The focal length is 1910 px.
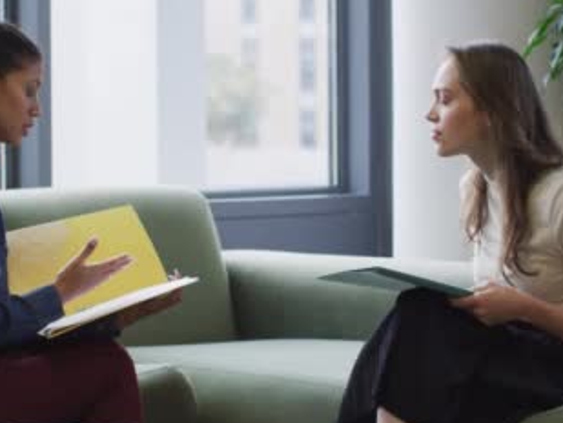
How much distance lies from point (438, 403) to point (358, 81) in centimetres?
356

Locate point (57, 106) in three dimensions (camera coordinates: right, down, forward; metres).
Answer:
(-0.70, -0.33, 5.95)

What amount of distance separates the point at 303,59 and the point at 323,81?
4.6 inches

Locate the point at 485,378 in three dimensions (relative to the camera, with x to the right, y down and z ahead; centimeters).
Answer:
(36, 29, 338)

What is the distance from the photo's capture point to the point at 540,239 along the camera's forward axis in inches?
138

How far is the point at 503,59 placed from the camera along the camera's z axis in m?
3.64

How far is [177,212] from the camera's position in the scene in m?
4.57

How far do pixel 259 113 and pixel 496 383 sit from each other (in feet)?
11.4

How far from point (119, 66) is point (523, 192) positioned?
9.43 feet

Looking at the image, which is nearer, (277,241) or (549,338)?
(549,338)

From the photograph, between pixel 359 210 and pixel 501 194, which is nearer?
pixel 501 194

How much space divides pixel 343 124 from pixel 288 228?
1.69 ft

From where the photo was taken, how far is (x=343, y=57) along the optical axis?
22.5 feet

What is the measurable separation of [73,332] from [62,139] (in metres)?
2.57

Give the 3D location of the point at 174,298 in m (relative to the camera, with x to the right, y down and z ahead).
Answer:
(-0.20, 0.16, 3.58)

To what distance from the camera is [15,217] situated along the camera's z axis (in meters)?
4.29

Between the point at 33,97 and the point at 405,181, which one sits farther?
the point at 405,181

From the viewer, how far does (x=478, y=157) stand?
11.9ft

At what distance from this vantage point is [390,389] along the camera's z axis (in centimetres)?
338

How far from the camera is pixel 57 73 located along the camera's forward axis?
5.96m

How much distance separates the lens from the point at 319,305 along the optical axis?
14.9 ft
